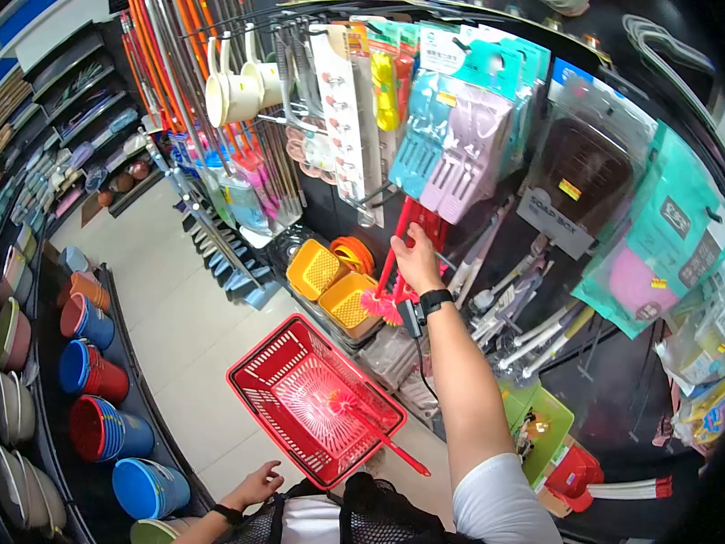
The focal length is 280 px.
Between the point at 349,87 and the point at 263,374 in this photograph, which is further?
the point at 263,374

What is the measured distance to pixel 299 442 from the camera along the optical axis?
2.395 ft

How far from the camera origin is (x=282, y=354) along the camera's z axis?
0.891m

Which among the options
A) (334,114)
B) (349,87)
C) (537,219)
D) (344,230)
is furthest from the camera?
(344,230)

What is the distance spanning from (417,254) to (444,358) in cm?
19.2

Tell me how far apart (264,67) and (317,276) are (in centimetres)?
92.4

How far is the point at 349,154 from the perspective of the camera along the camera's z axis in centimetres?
48.3

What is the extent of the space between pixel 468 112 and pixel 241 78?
25.30 inches

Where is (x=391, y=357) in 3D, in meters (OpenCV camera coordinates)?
(0.122, 0.349, 1.102)

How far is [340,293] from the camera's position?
1.212 m

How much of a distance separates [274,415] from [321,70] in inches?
36.60

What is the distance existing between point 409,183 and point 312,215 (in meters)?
1.203

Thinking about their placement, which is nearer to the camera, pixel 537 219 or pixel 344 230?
pixel 537 219

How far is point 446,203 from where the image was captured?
290 millimetres

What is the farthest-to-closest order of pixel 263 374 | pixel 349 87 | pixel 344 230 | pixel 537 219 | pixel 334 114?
pixel 344 230, pixel 263 374, pixel 334 114, pixel 349 87, pixel 537 219

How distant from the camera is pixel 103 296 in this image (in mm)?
1466

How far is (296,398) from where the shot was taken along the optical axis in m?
0.950

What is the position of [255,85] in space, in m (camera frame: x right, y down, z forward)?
(-0.275, -0.501, 0.587)

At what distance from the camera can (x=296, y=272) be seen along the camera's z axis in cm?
126.7

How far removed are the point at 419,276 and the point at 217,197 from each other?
48.88 inches

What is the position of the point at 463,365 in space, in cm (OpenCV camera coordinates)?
(14.0, 12.7, 35.0)

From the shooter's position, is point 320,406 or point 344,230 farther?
point 344,230

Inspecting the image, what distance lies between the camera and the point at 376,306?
0.847m
